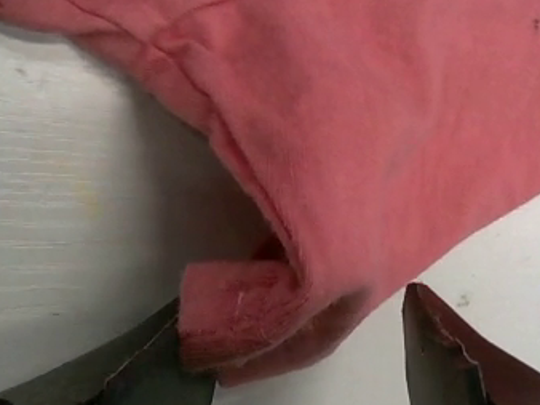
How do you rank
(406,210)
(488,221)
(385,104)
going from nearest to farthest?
(385,104)
(406,210)
(488,221)

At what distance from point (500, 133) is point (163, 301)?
119 mm

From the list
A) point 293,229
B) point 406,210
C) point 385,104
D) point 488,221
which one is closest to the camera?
point 293,229

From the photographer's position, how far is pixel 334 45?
14.3 cm

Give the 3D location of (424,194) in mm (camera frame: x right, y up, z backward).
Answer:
(44, 2, -176)

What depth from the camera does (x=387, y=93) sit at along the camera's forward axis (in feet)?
0.480

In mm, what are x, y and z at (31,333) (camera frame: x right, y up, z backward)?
(-48, -27, -132)

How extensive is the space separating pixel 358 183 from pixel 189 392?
0.054 metres

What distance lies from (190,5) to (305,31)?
25 mm

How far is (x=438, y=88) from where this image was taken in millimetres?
170

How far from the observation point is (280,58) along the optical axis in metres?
0.135

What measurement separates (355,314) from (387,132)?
0.042 metres

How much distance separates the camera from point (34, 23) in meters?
0.123

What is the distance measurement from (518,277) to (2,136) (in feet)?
0.576

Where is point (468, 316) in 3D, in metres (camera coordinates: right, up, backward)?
(0.068, -0.039, -0.208)

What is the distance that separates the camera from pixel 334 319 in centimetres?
13.8

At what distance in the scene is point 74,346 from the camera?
0.449 ft

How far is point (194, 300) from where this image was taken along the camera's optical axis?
0.130 meters

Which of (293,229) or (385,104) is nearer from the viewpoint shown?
(293,229)

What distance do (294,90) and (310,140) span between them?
12mm

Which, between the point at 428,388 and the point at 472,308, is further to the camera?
the point at 472,308

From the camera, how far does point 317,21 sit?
0.477 ft

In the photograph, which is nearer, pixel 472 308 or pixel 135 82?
pixel 135 82
